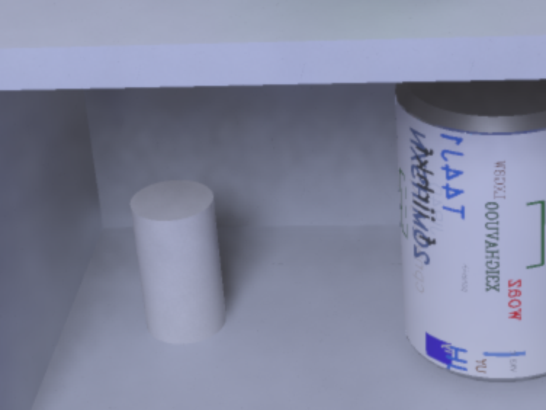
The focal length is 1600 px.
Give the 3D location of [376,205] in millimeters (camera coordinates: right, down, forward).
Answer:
(45, 0, 697)

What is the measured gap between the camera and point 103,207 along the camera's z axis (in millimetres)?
712

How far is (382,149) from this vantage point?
0.683 metres

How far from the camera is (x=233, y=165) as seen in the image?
0.694m

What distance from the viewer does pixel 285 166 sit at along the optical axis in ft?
2.270

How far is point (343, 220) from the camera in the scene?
702 millimetres

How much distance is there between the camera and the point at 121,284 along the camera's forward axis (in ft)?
2.212

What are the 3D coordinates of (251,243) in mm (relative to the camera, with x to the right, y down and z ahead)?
(-9, 17, 695)

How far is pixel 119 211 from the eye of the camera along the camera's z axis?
2.337 ft

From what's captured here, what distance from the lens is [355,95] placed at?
0.671 metres

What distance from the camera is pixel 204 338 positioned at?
63.3cm
